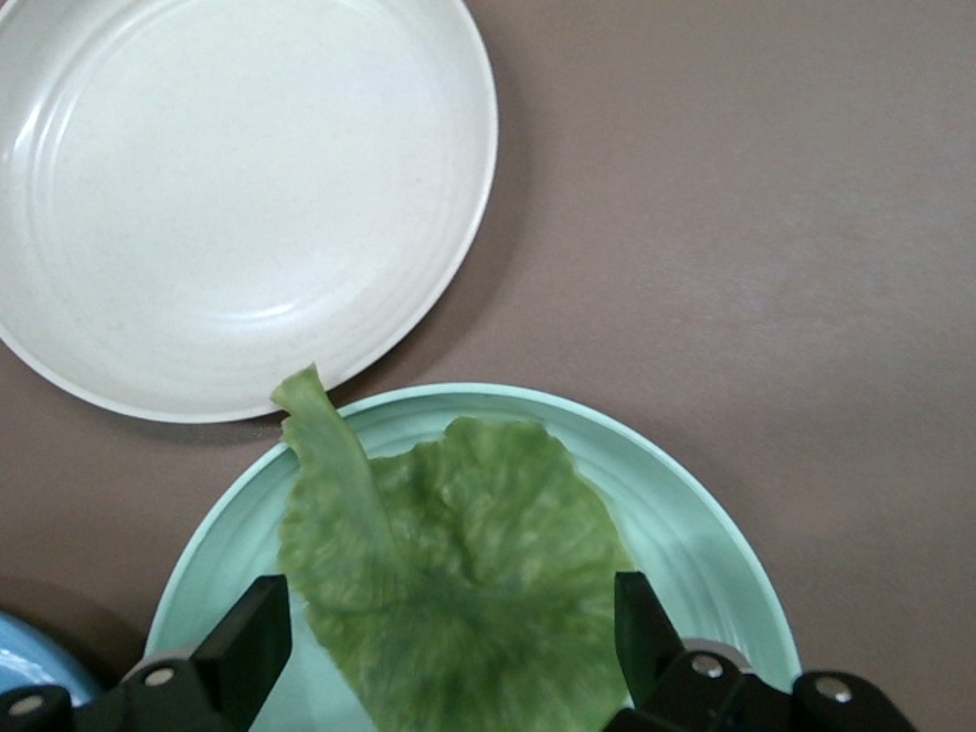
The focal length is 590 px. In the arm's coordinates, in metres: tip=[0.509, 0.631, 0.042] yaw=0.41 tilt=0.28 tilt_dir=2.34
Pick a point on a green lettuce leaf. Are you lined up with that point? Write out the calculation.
Green lettuce leaf: pixel (444, 586)
Spot straight below the gripper: (467, 563)
Offset right in the image: about -0.007 m
Offset up in the image: about -0.007 m
Image right, in the arm's axes = (cos(yaw), sin(yaw)) = (cos(0.41), sin(0.41)) = (0.917, 0.399)
Image up, in the arm's axes = (-sin(yaw), cos(yaw)) = (-0.399, 0.917)
Move = offset right * image right + offset up * image up = -0.007 * (0.917, 0.399) + (-0.007) * (-0.399, 0.917) = (-0.004, -0.009) m
Target = tip + move = (0.509, 0.631) + (-0.004, -0.009) = (0.505, 0.622) m
Length of the move = sqrt((-0.004)^2 + (-0.009)^2) = 0.010 m
Lined up (within 0.02 m)? 0.010 < 0.02, so yes
